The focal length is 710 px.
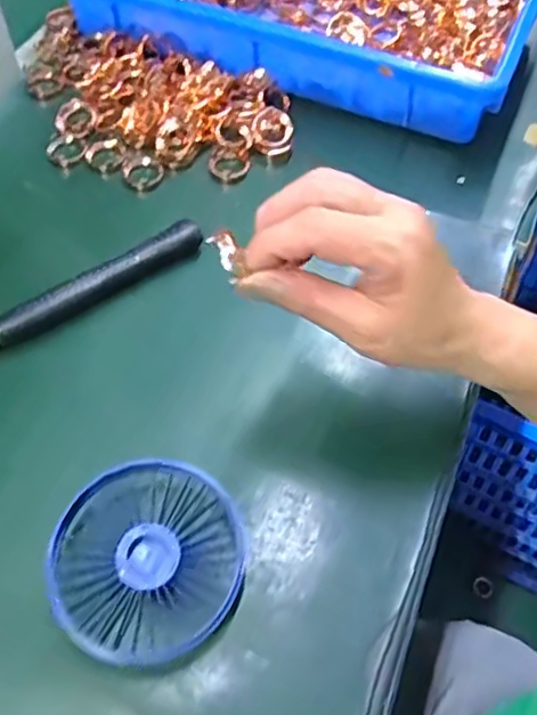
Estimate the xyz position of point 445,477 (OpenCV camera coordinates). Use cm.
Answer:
(9.6, 6.4, 38.9)

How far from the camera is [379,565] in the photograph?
1.184ft

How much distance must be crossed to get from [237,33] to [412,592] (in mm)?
384

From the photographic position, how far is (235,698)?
322 mm

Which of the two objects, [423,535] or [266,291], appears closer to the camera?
[266,291]

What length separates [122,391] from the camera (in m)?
0.413

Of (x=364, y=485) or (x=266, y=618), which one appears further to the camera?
(x=364, y=485)

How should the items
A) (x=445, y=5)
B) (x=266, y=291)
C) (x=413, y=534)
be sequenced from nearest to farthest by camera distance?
1. (x=266, y=291)
2. (x=413, y=534)
3. (x=445, y=5)

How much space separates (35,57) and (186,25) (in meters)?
0.132

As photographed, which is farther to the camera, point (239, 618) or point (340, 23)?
point (340, 23)

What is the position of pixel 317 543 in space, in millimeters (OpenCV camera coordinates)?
(25, 92, 362)

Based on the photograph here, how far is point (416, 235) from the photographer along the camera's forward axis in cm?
29.4

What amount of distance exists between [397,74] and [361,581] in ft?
1.067

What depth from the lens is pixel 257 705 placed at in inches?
12.67

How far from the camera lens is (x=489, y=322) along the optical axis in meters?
0.327

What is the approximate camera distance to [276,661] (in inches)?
13.05

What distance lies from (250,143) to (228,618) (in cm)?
31.0

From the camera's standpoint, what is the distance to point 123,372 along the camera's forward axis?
41.5cm

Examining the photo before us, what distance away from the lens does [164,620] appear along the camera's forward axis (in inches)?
13.06

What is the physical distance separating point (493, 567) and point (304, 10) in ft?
2.677

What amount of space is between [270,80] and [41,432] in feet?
1.002

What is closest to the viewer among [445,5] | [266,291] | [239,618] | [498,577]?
[266,291]

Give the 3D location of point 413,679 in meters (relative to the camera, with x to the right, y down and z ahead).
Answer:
(0.098, 0.214, 0.495)
